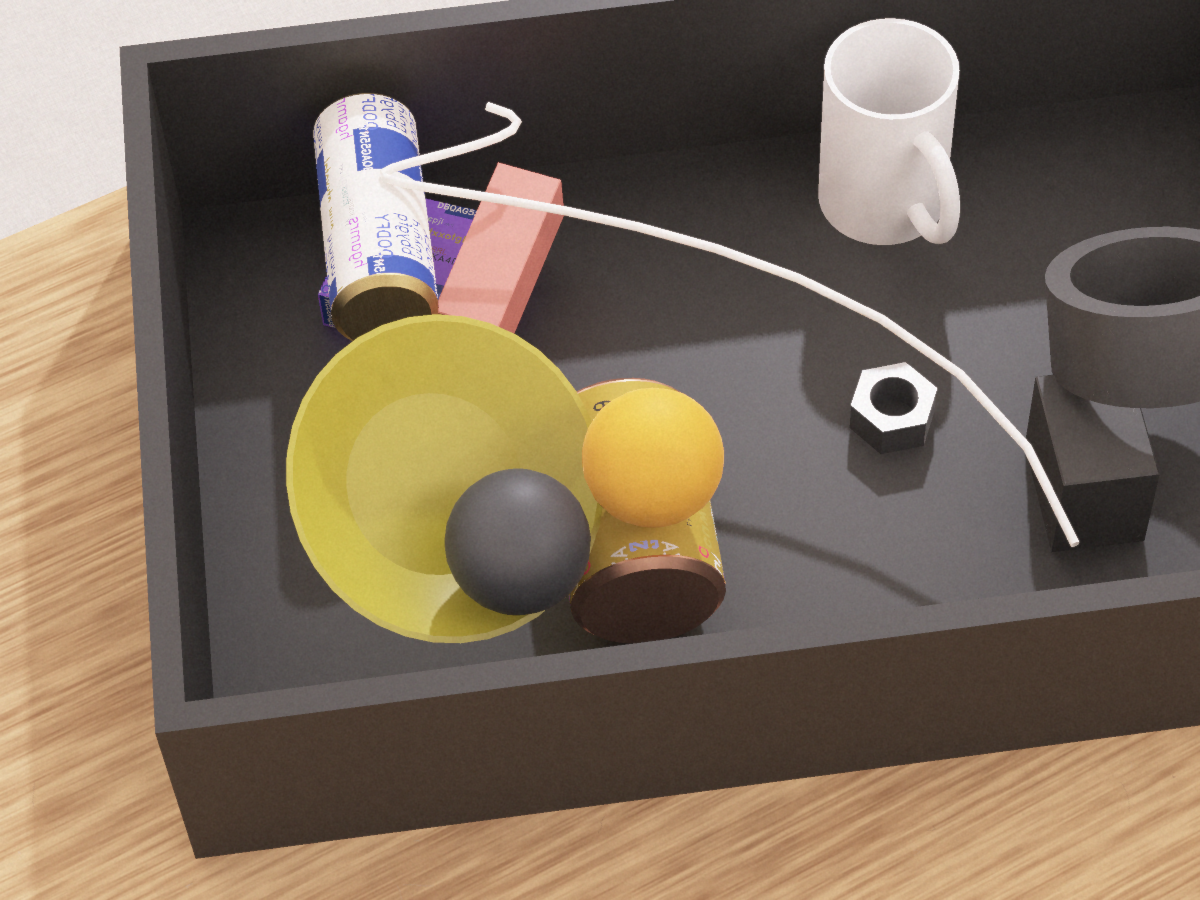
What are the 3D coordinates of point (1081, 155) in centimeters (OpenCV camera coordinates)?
(25.9, -15.8, 157.1)

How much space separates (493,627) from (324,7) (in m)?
1.490

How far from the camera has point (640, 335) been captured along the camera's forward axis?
1.512m

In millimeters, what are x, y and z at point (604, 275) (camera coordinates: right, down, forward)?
(2, -92, 1535)

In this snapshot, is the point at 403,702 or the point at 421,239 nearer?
the point at 403,702

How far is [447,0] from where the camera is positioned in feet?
8.959

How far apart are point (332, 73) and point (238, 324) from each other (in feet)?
0.460

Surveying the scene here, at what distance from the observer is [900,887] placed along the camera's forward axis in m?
1.334

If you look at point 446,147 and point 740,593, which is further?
point 446,147

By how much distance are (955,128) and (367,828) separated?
0.517 meters

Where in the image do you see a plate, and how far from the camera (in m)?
(418, 458), 1.361 m

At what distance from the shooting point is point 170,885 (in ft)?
4.414

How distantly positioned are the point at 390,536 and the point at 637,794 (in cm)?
16.6

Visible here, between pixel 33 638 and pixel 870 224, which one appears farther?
pixel 870 224

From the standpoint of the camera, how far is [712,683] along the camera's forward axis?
1.282 meters

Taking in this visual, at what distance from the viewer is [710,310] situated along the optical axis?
152.0 cm

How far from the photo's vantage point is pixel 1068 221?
154.6cm

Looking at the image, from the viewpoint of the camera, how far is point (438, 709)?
4.164 feet
